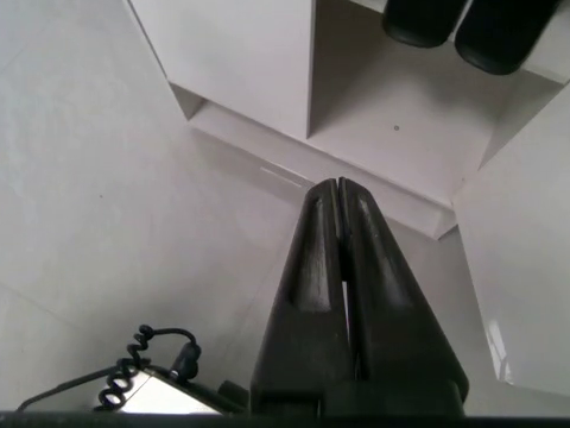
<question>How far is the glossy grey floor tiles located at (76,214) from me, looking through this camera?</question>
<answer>roughly 0.759 m</answer>
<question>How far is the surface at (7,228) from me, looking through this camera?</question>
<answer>roughly 0.782 m</answer>
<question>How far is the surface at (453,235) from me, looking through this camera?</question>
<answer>roughly 0.697 m</answer>
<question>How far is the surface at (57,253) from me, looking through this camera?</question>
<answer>roughly 0.756 m</answer>
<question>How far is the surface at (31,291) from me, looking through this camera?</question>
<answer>roughly 0.741 m</answer>
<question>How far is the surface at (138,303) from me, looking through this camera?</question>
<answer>roughly 0.712 m</answer>
